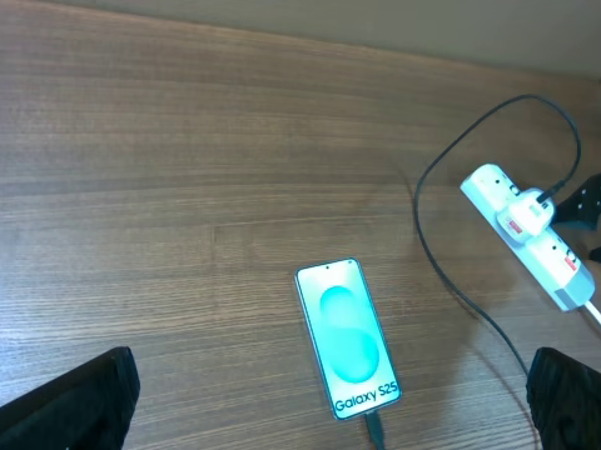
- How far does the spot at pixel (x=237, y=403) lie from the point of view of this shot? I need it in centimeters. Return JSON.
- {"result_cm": 35.5}
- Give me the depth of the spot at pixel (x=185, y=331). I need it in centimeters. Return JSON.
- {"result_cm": 37.0}
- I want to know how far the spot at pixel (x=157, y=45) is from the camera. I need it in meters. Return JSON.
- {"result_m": 0.499}
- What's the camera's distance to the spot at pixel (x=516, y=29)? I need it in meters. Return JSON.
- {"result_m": 0.586}
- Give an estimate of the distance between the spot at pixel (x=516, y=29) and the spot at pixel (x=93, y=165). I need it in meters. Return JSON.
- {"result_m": 0.606}
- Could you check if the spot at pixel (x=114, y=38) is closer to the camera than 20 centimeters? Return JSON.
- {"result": false}
